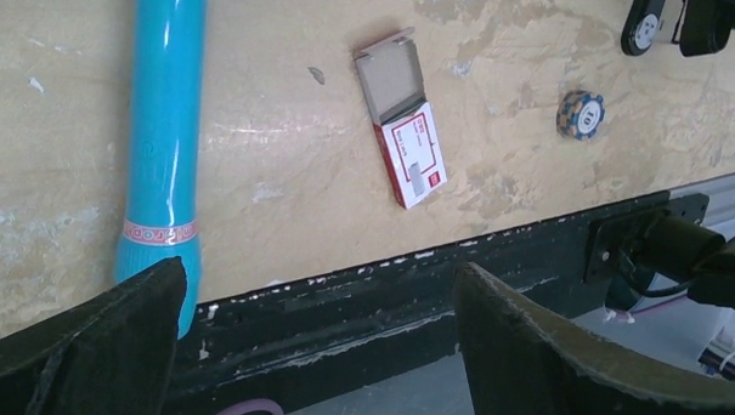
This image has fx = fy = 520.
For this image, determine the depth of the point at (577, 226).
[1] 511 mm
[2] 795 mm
[1] 511 mm
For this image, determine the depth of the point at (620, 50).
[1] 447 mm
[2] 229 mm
[1] 447 mm
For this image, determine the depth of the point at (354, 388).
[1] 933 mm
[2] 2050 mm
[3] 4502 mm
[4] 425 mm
[4] 425 mm
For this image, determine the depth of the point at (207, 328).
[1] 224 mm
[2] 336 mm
[2] 336 mm
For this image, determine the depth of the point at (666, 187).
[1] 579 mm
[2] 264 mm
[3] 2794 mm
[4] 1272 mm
[1] 579 mm
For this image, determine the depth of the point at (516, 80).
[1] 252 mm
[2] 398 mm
[2] 398 mm
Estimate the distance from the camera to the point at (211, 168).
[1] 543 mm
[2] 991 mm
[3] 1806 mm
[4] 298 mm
[4] 298 mm
